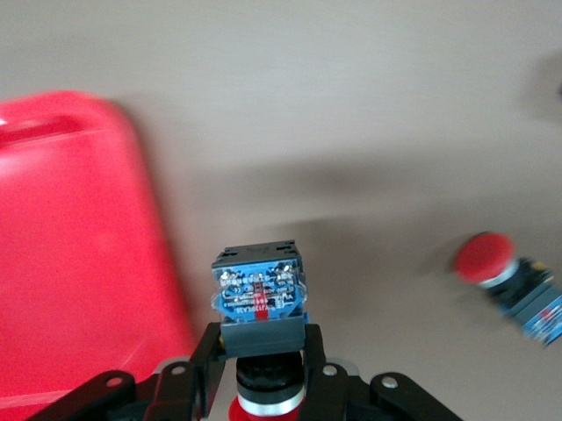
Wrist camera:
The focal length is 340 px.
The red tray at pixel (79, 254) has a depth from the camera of 10.4 inches.
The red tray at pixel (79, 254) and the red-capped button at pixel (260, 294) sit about 7.6 inches from each other.
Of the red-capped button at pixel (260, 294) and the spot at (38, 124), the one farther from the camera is the spot at (38, 124).
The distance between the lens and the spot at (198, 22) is 8.3 inches.
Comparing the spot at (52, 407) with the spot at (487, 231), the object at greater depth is the spot at (487, 231).
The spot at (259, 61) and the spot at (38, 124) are 6.1 inches apart.
